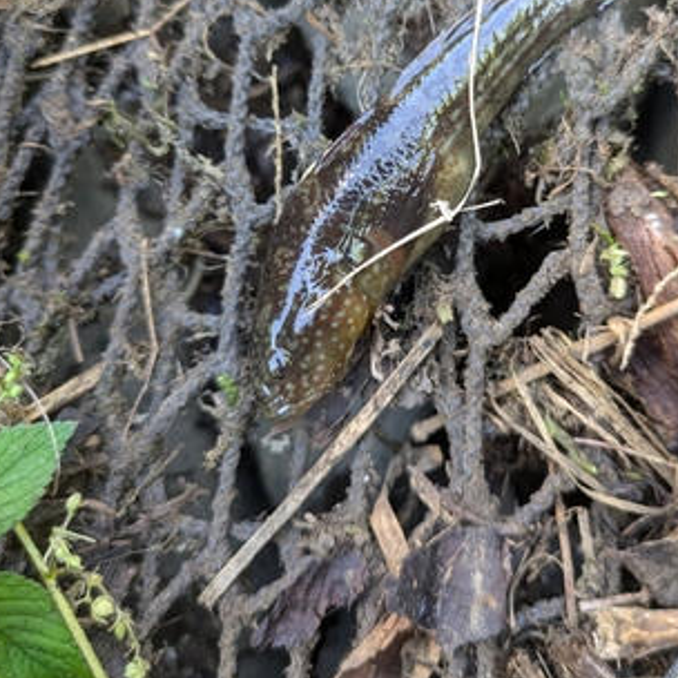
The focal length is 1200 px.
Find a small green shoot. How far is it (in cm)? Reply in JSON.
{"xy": [614, 264], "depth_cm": 35.7}
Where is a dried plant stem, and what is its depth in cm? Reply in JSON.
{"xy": [665, 311], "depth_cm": 34.6}
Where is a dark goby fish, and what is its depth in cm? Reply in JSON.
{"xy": [415, 161], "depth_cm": 39.0}
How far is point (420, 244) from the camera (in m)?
0.381
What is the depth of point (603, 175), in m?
0.363
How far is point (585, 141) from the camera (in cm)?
36.3
